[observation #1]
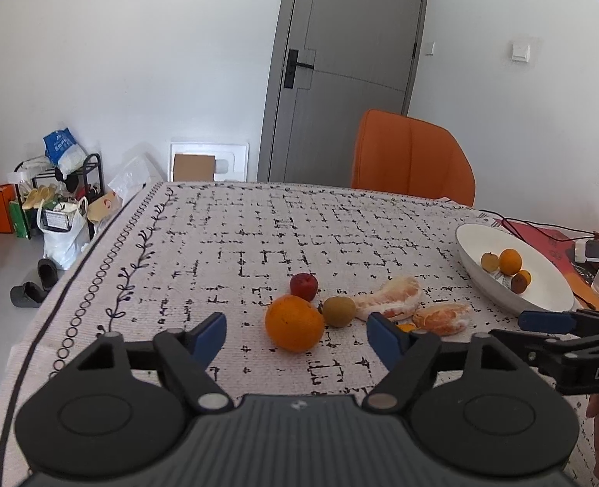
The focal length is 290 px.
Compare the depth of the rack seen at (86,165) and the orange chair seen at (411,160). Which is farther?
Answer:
the rack
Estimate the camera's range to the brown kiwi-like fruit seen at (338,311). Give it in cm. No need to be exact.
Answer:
roughly 22 cm
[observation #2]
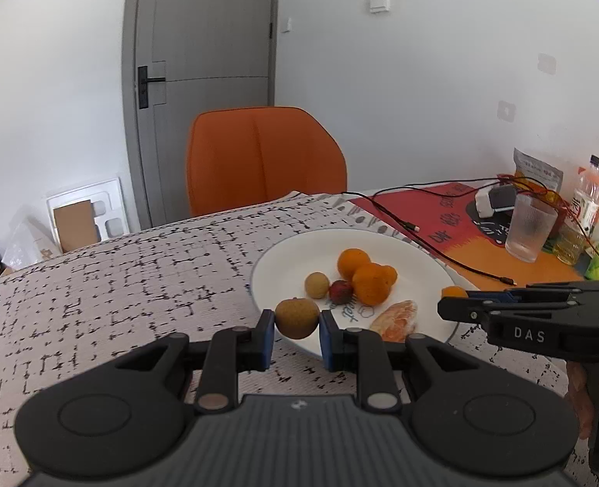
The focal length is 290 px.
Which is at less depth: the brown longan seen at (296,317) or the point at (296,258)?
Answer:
the brown longan seen at (296,317)
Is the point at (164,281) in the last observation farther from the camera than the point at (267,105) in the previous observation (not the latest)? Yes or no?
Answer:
no
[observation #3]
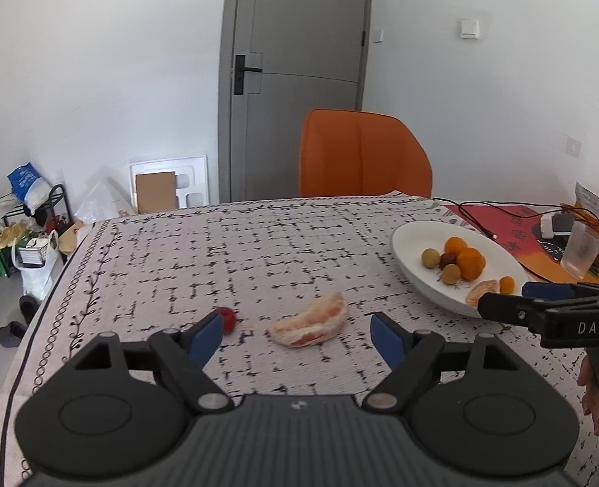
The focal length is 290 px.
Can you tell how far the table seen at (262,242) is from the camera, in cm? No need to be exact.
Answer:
roughly 39 cm
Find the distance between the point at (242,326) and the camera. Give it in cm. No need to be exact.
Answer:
roughly 26 cm
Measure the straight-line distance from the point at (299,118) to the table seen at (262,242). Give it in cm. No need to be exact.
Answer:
roughly 143 cm
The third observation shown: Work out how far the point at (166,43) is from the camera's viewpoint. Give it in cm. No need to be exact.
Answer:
roughly 115 cm
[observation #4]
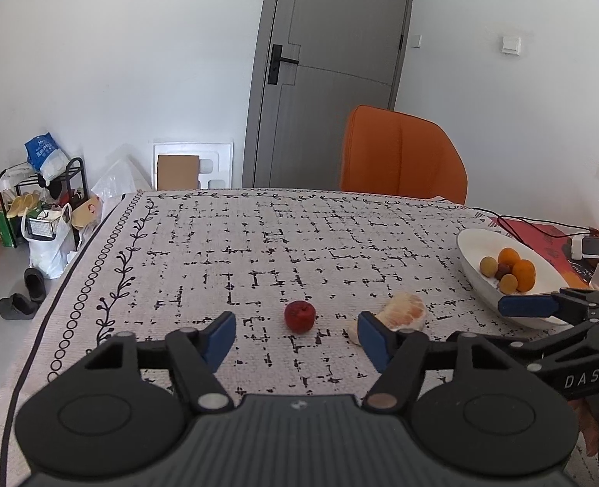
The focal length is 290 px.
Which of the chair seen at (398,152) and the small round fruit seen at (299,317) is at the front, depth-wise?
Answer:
the small round fruit
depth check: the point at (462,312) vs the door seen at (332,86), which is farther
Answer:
the door seen at (332,86)
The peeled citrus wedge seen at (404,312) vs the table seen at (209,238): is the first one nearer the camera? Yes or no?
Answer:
yes
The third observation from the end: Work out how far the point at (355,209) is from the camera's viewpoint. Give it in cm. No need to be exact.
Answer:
roughly 48 cm
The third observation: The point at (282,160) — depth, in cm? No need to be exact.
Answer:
roughly 170 cm
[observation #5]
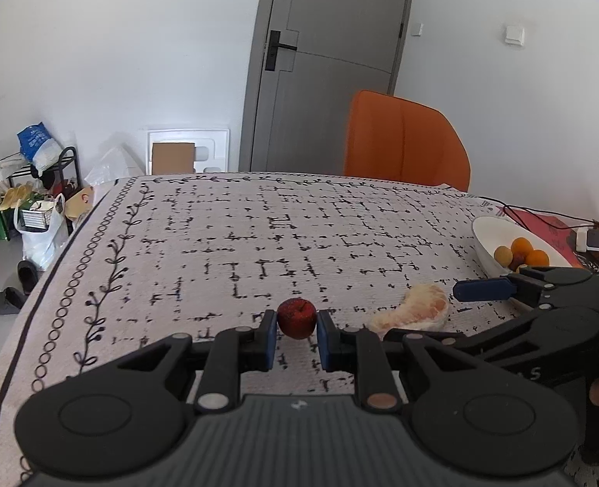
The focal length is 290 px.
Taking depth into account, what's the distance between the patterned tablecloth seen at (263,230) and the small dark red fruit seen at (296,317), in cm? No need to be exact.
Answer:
roughly 17 cm
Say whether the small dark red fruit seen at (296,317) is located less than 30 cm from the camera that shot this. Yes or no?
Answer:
yes
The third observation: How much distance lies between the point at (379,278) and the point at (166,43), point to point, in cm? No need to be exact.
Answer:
roughly 161 cm
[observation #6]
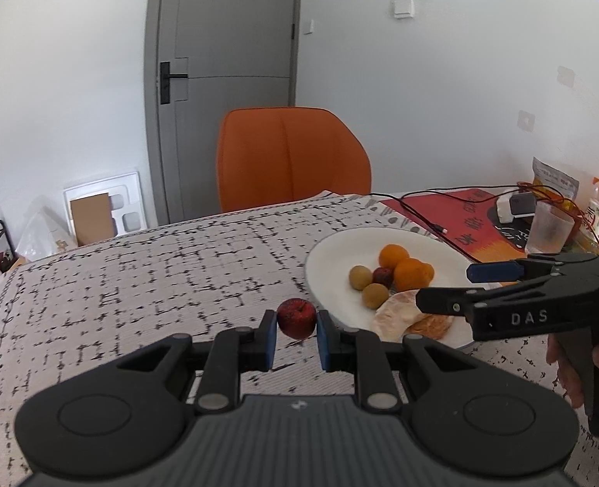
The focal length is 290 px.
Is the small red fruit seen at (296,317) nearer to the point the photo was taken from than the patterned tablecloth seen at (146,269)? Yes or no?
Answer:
yes
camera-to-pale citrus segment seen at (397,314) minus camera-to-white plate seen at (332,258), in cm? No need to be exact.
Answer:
roughly -7 cm
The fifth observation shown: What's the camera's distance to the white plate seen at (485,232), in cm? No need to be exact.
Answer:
roughly 33 cm
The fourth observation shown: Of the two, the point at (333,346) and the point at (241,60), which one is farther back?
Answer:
the point at (241,60)
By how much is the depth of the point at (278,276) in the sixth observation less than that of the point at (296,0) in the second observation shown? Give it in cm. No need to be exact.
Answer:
82 cm
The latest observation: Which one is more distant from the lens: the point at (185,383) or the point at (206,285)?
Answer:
the point at (206,285)
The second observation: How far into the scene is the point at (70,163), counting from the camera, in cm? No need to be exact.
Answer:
roughly 113 cm
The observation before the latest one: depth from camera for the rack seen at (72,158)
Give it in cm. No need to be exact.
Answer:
roughly 119 cm
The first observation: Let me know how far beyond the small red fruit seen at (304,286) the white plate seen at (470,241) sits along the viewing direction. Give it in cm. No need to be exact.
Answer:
roughly 12 cm
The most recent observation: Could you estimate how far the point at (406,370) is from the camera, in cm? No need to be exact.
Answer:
roughly 9 cm
